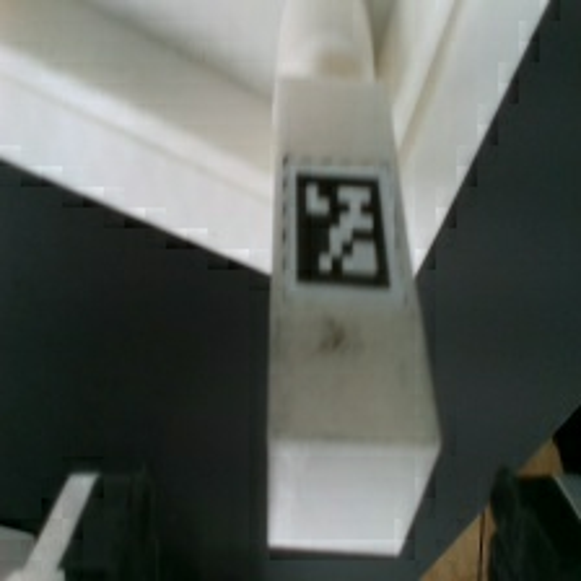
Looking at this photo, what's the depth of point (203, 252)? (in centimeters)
19.9 centimeters
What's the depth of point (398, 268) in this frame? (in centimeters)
9.0 centimeters
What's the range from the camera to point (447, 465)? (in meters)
0.280 meters
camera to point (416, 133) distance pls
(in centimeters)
13.3 centimeters
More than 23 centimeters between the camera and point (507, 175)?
No
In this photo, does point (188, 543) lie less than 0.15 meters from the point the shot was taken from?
No
